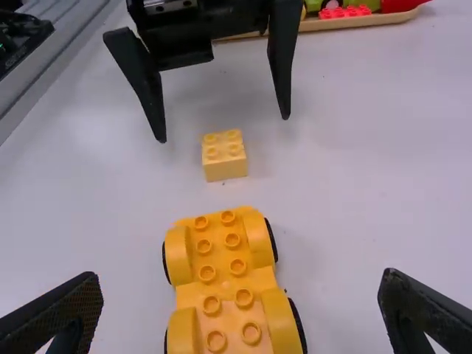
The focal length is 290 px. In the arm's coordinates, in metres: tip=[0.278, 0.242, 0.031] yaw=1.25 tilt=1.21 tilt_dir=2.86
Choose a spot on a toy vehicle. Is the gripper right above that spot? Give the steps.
Toy vehicle: at (233, 310)
Spot straight below the gripper: (248, 328)
Error right in the picture ≈ -0.006 m
Error up in the picture ≈ 0.009 m
Picture right, in the arm's axes = (cos(yaw), sin(yaw)) = (cos(1.25), sin(1.25)) = (0.315, 0.949)
Picture up, in the arm's axes = (-sin(yaw), cos(yaw)) = (-0.949, 0.315)
Move = error right × picture right + error up × picture up = -0.006 × (0.315, 0.949) + 0.009 × (-0.949, 0.315) = (-0.010, -0.003) m
Target = tip + move = (0.278, 0.242) + (-0.010, -0.003) = (0.268, 0.239) m
Distance to move = √((-0.010)² + (-0.003)²) = 0.010 m
Lined up (within 0.02 m)? 0.010 < 0.02, so yes
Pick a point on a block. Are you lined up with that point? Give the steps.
Block: at (223, 153)
Spot straight below the gripper: (248, 328)
Error right in the picture ≈ -0.014 m
Error up in the picture ≈ 0.120 m
Picture right, in the arm's axes = (cos(yaw), sin(yaw)) = (cos(1.25), sin(1.25)) = (0.315, 0.949)
Picture up, in the arm's axes = (-sin(yaw), cos(yaw)) = (-0.949, 0.315)
Move = error right × picture right + error up × picture up = -0.014 × (0.315, 0.949) + 0.120 × (-0.949, 0.315) = (-0.118, 0.025) m
Target = tip + move = (0.278, 0.242) + (-0.118, 0.025) = (0.160, 0.267) m
Distance to move = √((-0.118)² + 0.025²) = 0.121 m
Lined up (within 0.02 m)? 0.121 ≥ 0.02, so no
